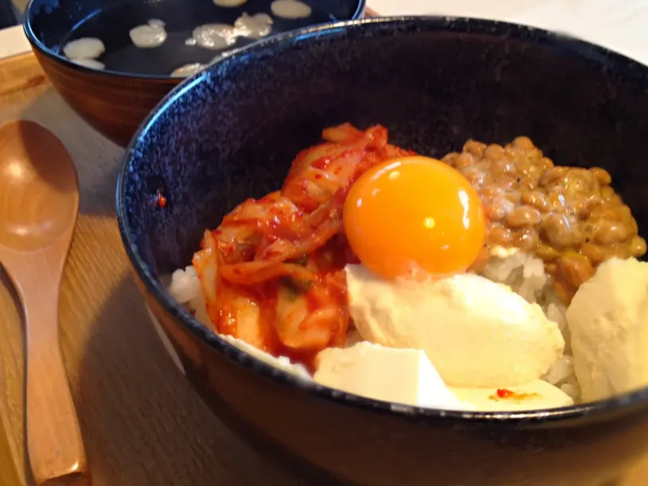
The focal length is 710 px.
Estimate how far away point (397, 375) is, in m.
0.154
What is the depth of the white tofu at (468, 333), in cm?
18.0
